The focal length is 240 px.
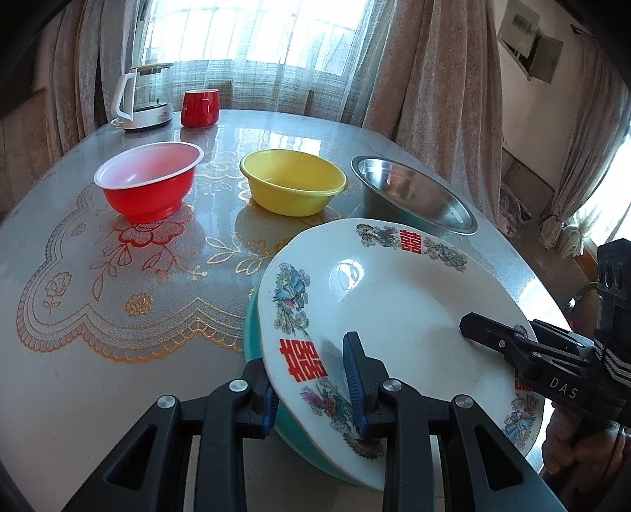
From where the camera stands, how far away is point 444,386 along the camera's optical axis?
14.0 cm

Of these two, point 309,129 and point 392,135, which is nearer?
point 309,129

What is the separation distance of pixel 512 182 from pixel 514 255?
1.983 metres

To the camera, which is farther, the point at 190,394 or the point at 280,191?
the point at 280,191

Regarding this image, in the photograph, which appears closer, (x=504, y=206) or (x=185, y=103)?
(x=185, y=103)

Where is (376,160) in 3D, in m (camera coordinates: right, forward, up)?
(0.083, 0.291, 0.154)

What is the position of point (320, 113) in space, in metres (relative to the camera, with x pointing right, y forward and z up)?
(0.030, 0.915, 0.729)

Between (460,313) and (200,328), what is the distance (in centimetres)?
20.0

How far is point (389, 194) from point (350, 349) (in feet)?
0.869

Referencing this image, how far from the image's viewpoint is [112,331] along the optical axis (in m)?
0.118

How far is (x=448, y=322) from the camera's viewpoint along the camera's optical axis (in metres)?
0.173

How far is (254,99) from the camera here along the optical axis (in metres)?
0.786

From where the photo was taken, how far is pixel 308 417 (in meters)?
0.073

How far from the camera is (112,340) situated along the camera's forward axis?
114 millimetres

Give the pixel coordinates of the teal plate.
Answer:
(252,335)

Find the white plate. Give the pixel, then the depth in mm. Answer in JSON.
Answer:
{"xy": [394, 299], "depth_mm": 177}

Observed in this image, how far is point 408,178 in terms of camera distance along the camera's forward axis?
0.996 ft

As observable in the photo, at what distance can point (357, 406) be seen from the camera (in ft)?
0.244

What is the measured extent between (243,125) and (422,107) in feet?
2.364
